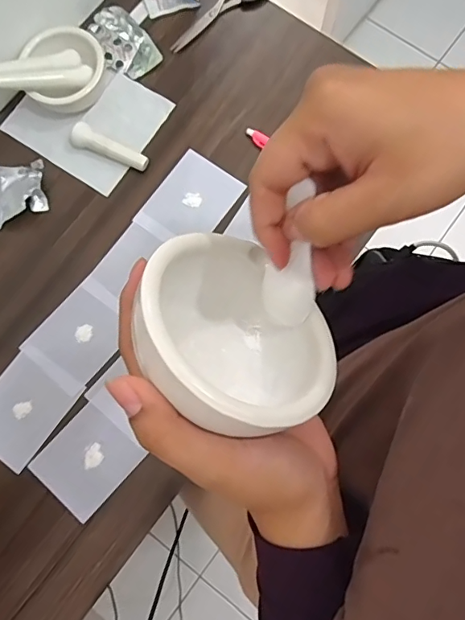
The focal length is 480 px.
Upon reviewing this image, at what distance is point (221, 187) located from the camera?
558mm

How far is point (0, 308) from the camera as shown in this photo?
540mm

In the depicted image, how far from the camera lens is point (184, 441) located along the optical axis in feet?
0.630

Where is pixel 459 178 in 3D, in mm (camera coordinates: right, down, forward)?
(86, -49, 180)

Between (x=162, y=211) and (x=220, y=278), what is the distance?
0.319 meters

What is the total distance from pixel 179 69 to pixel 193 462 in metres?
0.533

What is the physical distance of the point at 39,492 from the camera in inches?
19.71

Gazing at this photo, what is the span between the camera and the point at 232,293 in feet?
0.858

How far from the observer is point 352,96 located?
7.00 inches

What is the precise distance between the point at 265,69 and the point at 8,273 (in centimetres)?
39.1

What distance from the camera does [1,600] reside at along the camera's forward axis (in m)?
0.482

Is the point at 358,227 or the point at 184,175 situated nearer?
the point at 358,227

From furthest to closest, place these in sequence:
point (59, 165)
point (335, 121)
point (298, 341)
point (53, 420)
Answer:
point (59, 165), point (53, 420), point (298, 341), point (335, 121)

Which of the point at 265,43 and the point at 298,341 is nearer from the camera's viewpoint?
the point at 298,341

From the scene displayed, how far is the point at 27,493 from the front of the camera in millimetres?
500

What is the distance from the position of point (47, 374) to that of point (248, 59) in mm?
444

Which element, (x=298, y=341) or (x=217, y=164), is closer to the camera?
(x=298, y=341)

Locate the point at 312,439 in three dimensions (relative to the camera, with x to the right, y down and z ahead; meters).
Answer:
(0.040, 0.064, 0.239)

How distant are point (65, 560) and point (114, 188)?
1.317 ft

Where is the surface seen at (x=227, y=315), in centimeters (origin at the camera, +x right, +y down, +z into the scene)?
(-0.3, 0.3, 25.9)

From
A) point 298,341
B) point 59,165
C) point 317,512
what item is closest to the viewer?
point 317,512

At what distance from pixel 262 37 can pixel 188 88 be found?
4.53 inches

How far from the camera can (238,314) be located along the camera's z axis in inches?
10.26
